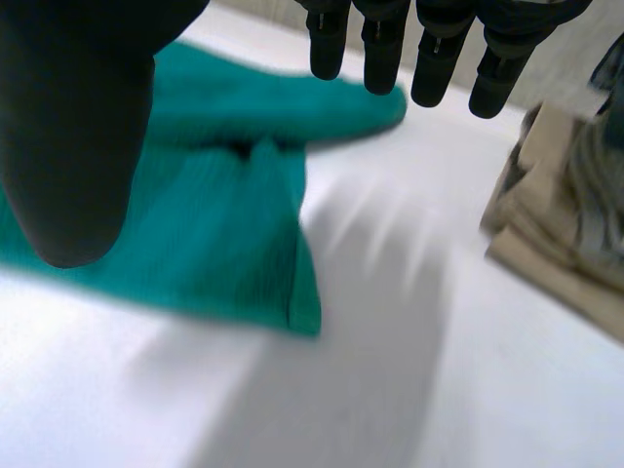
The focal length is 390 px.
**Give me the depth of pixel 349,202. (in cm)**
27 cm

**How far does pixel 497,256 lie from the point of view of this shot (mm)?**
247 mm

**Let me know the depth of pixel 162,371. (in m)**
0.15 m

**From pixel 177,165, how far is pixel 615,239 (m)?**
0.25 m

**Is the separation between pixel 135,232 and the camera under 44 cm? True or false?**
true

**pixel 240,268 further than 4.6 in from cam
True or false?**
true

